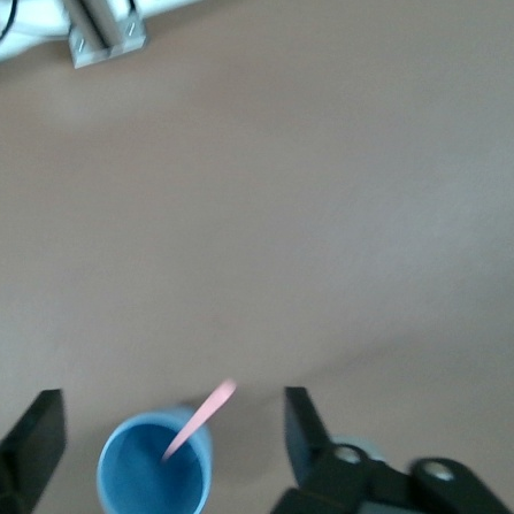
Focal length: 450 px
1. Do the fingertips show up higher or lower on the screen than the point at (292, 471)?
higher
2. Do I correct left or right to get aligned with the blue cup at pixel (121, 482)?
left
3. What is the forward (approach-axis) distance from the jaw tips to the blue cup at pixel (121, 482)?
about 0.149m
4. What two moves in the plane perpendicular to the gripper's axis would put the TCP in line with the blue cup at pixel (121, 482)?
left: 0.049m, down: 0.138m
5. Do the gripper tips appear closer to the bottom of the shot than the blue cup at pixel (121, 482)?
no
